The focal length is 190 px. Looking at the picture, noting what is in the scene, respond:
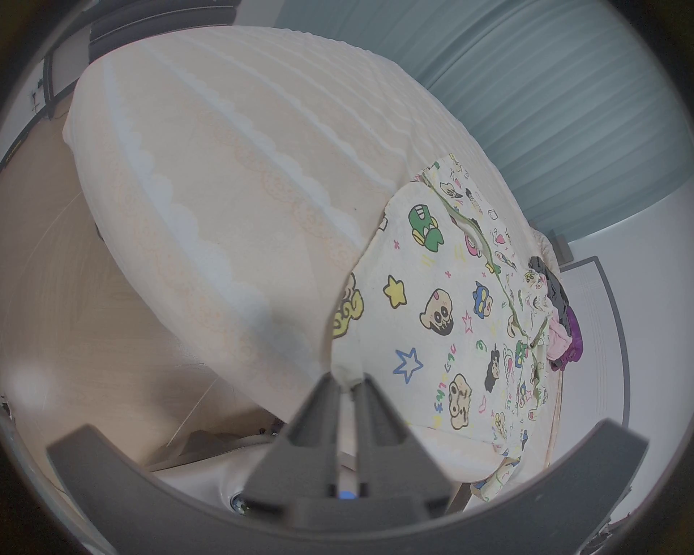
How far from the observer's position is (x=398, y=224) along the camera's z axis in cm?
14.8

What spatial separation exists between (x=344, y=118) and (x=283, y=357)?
246 millimetres

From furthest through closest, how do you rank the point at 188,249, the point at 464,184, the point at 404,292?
the point at 464,184
the point at 404,292
the point at 188,249

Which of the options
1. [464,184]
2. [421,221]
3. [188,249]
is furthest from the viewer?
[464,184]

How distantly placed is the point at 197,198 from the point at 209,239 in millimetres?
28

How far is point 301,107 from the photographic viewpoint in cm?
15.0

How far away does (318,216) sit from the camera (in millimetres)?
117

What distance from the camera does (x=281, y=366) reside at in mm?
88

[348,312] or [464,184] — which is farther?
[464,184]

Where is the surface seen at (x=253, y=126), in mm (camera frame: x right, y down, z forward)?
(-74, -119, 113)

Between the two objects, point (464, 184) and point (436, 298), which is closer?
point (436, 298)

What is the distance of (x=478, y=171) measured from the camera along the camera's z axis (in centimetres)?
47.0

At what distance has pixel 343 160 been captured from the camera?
150 millimetres

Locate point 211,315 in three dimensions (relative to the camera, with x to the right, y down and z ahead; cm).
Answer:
(-6.9, 2.0, 8.2)

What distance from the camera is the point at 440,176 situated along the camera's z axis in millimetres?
235

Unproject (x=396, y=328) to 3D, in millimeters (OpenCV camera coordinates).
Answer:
(33, 34, 118)

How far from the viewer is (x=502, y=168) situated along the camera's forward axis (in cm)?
102.6

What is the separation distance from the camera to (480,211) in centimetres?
29.9

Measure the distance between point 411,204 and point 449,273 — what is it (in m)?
0.08

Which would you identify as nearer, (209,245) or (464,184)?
(209,245)

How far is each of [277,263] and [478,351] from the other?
0.676 ft

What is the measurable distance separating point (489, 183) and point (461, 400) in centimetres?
69.3

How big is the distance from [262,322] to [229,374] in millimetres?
43
